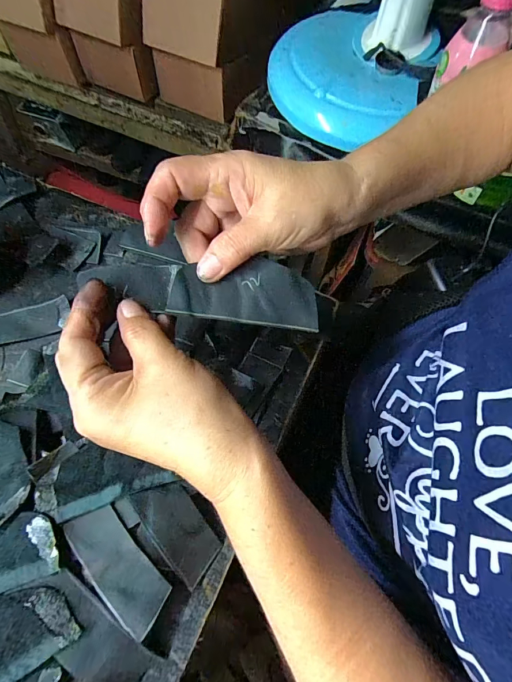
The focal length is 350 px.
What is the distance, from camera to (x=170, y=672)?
0.208 metres

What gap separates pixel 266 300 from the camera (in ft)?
0.723

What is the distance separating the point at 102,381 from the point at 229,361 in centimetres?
11.8

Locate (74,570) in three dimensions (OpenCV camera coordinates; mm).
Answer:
(-106, 133, 206)

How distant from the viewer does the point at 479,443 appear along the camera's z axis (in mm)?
188

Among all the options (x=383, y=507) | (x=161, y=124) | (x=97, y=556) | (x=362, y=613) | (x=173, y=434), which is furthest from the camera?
(x=161, y=124)

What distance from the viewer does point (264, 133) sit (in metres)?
0.547

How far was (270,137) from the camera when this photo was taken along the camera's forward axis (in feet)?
1.792

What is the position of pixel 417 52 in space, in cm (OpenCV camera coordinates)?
(24.0, -42.9, 52.6)

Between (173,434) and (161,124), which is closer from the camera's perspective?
(173,434)

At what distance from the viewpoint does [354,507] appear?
31.6 cm

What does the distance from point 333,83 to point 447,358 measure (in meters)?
0.460

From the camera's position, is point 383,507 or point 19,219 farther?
point 19,219

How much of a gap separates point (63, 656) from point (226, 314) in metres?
0.205

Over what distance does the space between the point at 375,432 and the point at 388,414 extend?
0.026m

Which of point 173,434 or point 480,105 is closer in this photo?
point 173,434

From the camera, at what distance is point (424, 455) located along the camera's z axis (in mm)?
244

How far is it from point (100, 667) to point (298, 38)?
758mm

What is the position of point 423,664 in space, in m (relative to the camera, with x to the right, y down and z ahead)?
(0.090, 0.174, 0.190)

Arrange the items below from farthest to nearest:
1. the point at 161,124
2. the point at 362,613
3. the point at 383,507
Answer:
the point at 161,124 > the point at 383,507 > the point at 362,613

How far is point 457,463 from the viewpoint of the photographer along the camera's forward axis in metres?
0.196

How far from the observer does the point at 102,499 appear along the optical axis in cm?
22.0

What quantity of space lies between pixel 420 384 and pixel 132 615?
0.789 feet
